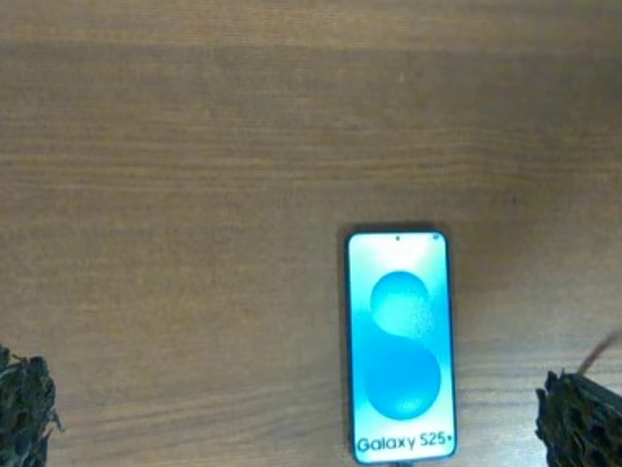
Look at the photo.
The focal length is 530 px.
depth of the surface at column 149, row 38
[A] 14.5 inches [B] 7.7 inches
A
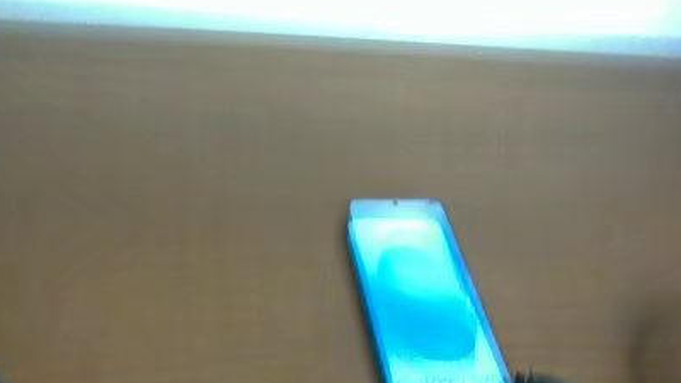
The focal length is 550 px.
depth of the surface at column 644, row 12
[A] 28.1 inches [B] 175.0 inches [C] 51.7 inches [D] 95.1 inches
A
